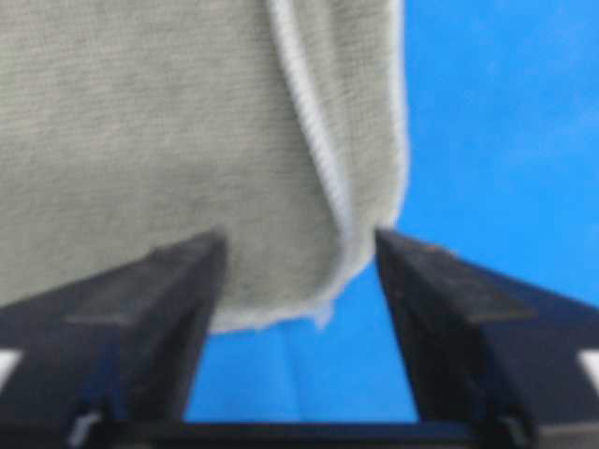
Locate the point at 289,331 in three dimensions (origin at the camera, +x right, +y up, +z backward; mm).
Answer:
(0, -32, -173)

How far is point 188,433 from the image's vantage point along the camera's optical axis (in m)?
0.077

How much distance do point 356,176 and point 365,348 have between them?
53mm

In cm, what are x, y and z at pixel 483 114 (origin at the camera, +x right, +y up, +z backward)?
(5.2, 2.8, -15.9)

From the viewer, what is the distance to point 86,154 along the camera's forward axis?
15.4 cm

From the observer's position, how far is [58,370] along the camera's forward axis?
7.6 cm

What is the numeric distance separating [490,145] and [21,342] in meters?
0.126

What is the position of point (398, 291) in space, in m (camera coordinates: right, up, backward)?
(0.025, -0.016, -0.135)

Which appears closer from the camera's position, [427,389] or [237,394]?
[427,389]

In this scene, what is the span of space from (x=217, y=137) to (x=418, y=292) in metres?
0.069

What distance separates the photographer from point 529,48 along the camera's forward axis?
0.155 m

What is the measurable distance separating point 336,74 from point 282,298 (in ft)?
0.211

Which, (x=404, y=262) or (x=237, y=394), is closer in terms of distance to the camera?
(x=404, y=262)

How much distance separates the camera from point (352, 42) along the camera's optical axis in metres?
0.148

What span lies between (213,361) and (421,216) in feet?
0.239

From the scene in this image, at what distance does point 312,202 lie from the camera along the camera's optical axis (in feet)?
0.533

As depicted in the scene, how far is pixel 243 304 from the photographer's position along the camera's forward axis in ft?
0.558

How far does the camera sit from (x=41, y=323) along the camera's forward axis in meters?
0.089

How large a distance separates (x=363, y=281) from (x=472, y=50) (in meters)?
0.069

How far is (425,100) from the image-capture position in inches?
6.17
